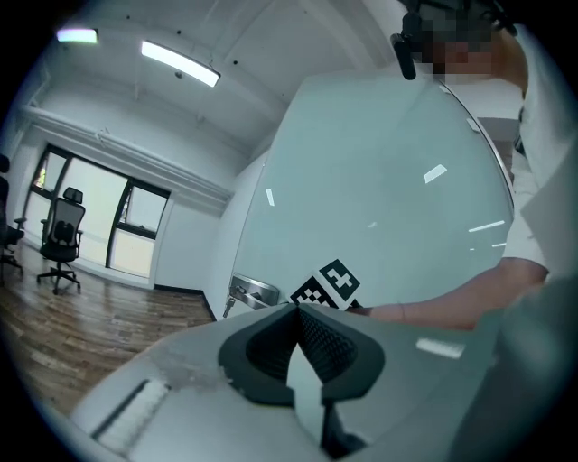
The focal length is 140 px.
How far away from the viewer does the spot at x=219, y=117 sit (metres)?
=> 1.790 m
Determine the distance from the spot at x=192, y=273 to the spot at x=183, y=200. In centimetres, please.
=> 125.1 cm
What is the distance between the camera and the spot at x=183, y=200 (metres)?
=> 1.870 m
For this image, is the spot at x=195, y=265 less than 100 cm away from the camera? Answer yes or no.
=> No
